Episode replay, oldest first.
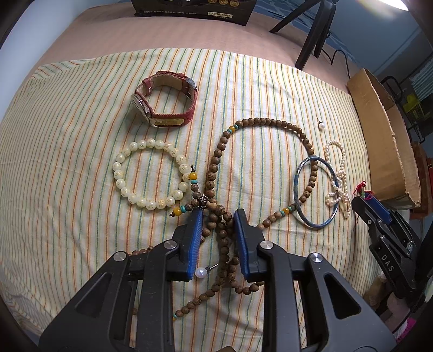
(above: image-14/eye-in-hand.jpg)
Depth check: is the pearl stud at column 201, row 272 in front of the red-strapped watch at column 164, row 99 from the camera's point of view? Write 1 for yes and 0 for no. 1
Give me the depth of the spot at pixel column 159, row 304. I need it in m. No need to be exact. approx. 0.04m
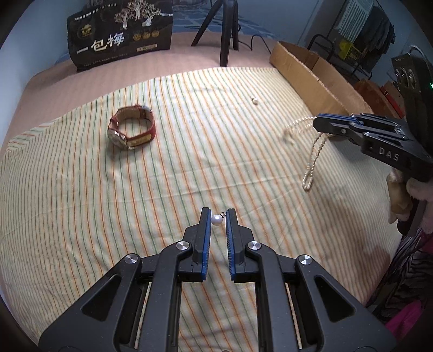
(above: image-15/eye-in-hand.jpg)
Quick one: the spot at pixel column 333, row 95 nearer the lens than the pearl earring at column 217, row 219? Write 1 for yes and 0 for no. 0
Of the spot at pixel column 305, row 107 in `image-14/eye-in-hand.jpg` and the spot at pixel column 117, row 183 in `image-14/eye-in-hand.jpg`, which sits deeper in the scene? the spot at pixel column 305, row 107 in `image-14/eye-in-hand.jpg`
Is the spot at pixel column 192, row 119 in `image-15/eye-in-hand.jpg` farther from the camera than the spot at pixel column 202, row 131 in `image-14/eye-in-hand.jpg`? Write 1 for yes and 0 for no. 1
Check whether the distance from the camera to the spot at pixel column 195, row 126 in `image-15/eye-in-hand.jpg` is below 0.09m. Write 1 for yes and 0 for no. 0
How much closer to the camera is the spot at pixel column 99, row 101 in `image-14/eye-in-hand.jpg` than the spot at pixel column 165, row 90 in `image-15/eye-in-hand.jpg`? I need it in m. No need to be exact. 0.09m
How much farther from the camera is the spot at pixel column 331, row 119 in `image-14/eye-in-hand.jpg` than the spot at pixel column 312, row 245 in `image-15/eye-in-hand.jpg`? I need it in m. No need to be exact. 0.03m
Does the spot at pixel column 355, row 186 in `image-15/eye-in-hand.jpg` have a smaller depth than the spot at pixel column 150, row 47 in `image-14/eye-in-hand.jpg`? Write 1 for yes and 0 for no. 0
